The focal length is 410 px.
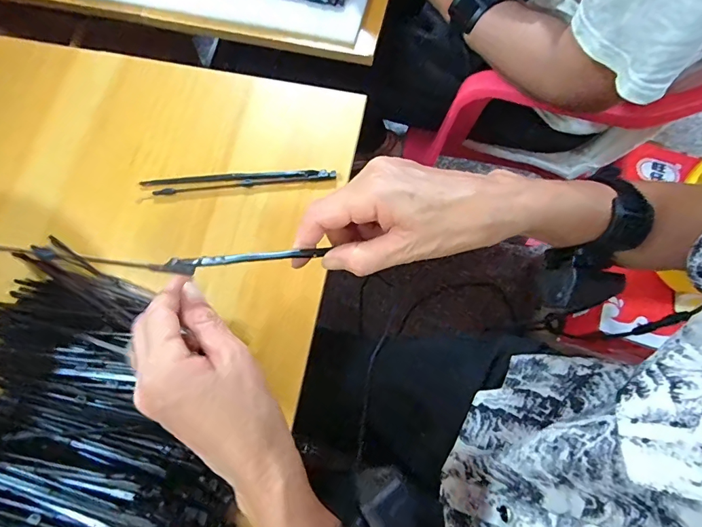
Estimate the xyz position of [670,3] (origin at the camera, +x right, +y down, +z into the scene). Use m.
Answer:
(0.225, -0.184, 0.293)

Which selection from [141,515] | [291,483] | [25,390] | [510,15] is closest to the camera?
[291,483]

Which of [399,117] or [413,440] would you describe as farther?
[399,117]

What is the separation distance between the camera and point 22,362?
333 mm

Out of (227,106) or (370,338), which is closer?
(227,106)

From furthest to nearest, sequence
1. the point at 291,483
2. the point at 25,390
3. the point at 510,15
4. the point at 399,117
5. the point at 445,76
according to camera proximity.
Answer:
the point at 399,117 → the point at 445,76 → the point at 510,15 → the point at 25,390 → the point at 291,483

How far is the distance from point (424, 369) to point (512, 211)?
0.297 m

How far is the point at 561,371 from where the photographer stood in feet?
1.228

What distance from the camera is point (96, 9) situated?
1.736 feet

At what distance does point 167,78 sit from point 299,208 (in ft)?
0.693

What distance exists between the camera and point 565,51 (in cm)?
40.6

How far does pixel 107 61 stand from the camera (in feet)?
1.467

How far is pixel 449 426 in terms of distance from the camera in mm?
478

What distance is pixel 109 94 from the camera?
43.1 cm

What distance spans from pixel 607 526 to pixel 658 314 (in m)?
0.365

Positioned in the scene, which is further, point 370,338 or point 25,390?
point 370,338

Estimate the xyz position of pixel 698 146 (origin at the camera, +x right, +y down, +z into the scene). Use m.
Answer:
(0.853, -0.287, 1.017)

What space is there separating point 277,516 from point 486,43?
0.483 m

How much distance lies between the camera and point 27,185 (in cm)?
39.6

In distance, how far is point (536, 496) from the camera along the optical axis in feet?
0.972

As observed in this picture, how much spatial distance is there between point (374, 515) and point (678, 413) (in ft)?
0.574

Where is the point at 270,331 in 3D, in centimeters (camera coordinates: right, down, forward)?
(-7.3, 6.1, 37.5)

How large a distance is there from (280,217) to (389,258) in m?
0.172
